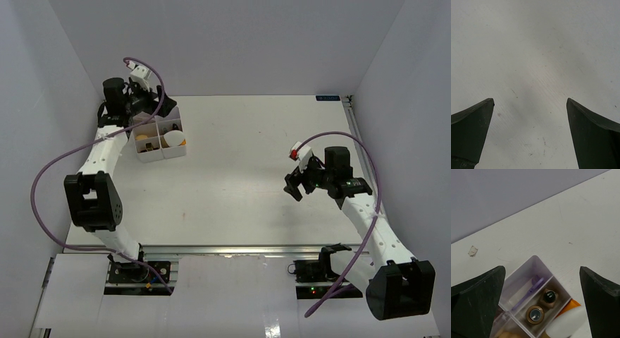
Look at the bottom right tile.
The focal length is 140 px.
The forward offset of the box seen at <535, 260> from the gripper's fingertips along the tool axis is 2.9 inches.
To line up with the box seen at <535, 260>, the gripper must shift left.
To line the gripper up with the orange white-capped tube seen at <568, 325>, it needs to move 1.6 inches to the right.
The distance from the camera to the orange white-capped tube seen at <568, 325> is 8.9 inches.
